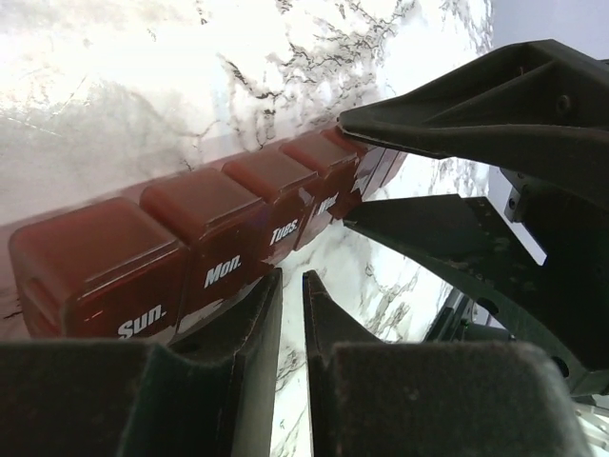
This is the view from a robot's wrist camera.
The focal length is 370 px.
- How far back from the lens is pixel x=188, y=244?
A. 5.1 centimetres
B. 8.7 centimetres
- B. 8.7 centimetres
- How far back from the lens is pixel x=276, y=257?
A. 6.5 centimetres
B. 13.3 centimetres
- B. 13.3 centimetres
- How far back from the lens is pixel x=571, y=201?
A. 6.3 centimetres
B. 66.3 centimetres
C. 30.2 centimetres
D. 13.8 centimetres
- D. 13.8 centimetres
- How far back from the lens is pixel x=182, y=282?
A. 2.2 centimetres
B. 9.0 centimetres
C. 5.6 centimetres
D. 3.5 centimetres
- B. 9.0 centimetres
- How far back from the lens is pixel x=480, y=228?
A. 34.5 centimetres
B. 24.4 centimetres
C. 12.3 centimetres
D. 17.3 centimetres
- D. 17.3 centimetres
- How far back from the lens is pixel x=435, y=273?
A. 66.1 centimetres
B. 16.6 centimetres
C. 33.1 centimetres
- B. 16.6 centimetres
